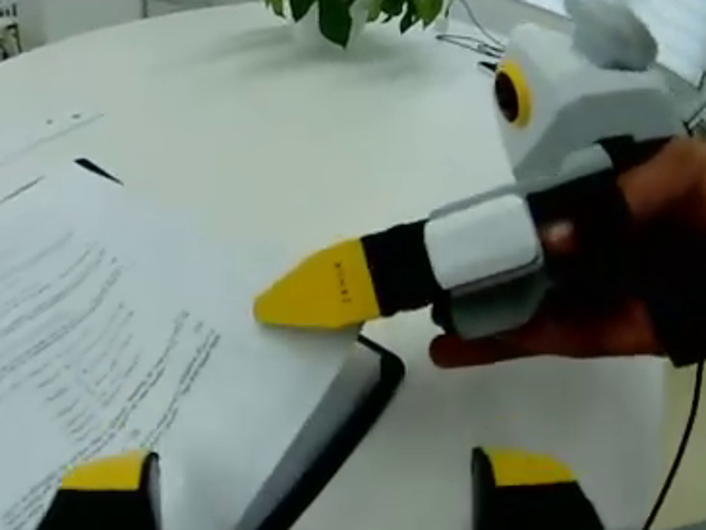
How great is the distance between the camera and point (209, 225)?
0.840 ft

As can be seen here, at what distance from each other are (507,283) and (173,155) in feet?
0.972

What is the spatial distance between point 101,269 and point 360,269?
16.3 cm

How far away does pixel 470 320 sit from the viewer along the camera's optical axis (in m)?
0.126

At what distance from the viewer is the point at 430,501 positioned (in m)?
0.151

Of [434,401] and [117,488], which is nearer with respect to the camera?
[117,488]

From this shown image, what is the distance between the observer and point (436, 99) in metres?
0.523

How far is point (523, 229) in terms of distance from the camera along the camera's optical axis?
104mm

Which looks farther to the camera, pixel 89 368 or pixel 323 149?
pixel 323 149

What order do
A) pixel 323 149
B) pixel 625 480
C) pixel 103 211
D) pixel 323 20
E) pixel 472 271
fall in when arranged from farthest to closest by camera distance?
pixel 323 20, pixel 323 149, pixel 103 211, pixel 625 480, pixel 472 271

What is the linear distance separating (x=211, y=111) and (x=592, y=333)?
399 millimetres

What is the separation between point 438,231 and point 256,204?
19.4 cm

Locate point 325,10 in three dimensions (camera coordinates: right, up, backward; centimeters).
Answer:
(-3.3, 39.3, -54.2)

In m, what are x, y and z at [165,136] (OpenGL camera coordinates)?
(-0.174, 0.123, -0.341)

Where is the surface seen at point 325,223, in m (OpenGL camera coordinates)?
(-0.018, 0.028, -0.277)

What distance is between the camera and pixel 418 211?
1.000 feet

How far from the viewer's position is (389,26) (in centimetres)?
98.2

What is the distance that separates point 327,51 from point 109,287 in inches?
23.81

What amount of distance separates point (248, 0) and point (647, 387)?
9.863ft

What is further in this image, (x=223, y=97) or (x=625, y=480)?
(x=223, y=97)

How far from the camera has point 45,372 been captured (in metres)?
0.148

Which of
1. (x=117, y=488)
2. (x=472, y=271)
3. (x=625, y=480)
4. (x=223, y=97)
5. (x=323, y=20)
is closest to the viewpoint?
(x=117, y=488)

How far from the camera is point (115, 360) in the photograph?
16.2cm
